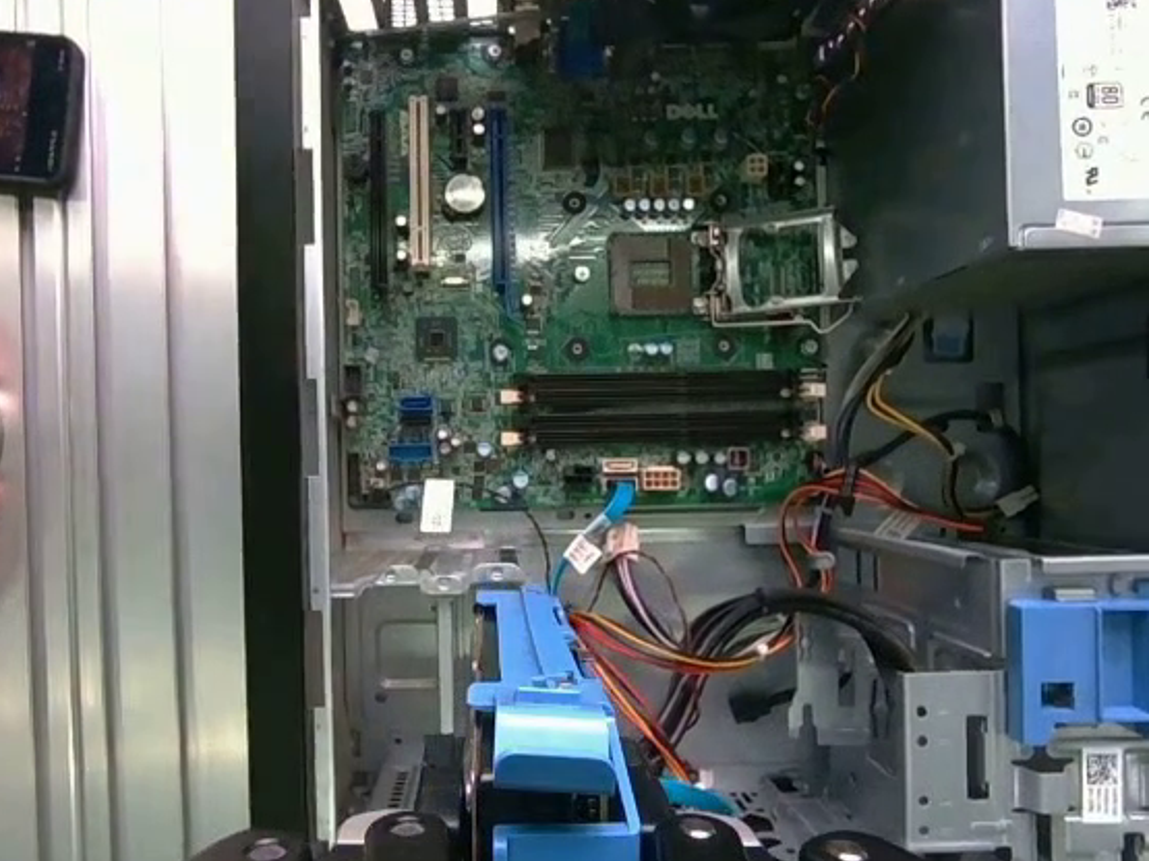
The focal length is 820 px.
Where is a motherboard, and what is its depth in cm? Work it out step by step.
Position in the image: (595, 268)
Opposite edges: (593, 46), (593, 501)
Span in the image = 501 - 46 = 455 px
True span: about 23.3 cm
Distance = focal length * true span / span in the image = 820 * 23.3 / 455 = 42.0 cm
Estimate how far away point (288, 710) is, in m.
0.262
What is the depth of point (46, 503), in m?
0.440
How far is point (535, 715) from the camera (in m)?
0.127
